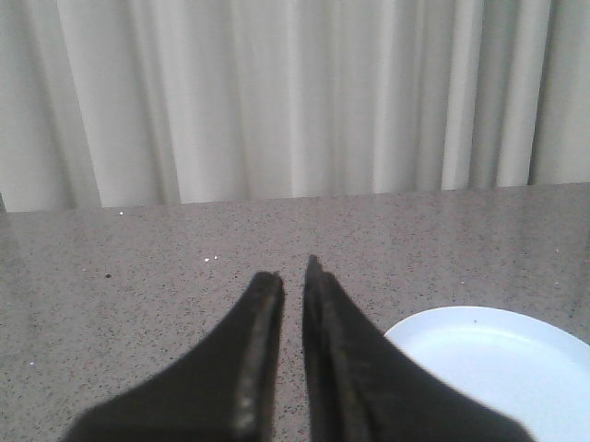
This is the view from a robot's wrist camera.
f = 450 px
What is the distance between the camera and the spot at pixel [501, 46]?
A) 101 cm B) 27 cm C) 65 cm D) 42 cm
C
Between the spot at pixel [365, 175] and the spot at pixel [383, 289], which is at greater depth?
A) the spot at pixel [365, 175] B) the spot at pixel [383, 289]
A
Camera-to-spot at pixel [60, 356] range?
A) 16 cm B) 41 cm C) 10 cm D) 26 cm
B
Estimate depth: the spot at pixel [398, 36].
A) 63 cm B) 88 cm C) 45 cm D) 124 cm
A
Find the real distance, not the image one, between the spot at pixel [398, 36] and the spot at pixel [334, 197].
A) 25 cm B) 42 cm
A
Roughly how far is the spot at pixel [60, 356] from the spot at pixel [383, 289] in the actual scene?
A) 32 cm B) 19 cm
A
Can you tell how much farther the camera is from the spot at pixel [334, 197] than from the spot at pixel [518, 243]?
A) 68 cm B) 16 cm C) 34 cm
B
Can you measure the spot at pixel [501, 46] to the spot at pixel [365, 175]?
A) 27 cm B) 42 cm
A
